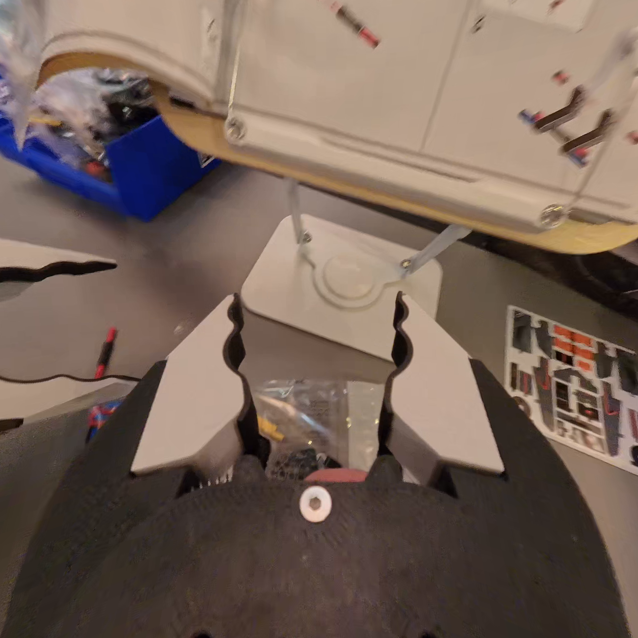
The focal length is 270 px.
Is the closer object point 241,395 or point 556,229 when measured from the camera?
point 241,395

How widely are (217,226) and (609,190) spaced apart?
1.204ft

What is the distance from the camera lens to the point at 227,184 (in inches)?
15.65

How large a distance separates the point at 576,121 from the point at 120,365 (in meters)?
0.387

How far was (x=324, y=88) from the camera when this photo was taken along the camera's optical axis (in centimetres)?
15.5

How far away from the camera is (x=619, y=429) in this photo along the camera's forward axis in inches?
11.05

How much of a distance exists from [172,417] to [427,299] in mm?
317

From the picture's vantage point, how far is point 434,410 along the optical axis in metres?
0.072

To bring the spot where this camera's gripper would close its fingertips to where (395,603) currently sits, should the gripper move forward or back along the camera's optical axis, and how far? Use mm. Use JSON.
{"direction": "back", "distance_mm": 114}

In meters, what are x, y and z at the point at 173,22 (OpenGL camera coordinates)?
(-0.069, 0.141, -0.127)

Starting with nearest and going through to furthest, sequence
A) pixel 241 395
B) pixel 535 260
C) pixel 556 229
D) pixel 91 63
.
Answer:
pixel 241 395 → pixel 91 63 → pixel 556 229 → pixel 535 260

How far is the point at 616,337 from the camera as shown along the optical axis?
1.102 ft

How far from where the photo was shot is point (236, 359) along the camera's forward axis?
101mm

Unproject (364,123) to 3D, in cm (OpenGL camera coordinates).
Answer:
(2.6, 11.5, -15.7)

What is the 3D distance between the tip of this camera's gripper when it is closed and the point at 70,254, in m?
0.173

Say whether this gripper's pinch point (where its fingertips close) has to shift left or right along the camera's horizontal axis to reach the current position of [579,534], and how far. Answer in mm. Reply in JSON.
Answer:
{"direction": "right", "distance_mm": 47}

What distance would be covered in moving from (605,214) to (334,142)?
0.528 feet

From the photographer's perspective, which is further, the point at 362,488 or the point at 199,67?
the point at 199,67

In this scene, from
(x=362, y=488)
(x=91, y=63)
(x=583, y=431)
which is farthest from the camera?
(x=583, y=431)

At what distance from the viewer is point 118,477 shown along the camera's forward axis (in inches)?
2.24

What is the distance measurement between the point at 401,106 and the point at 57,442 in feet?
1.177

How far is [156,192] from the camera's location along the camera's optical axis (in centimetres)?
33.2

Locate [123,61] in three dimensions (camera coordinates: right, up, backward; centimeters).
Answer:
(-9.7, 12.7, -13.3)

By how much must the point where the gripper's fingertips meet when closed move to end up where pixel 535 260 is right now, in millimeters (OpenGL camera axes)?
(294, 65, -212)

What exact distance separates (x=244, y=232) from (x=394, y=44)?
0.255 metres

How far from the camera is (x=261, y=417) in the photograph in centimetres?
25.2

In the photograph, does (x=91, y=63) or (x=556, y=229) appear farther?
(x=556, y=229)
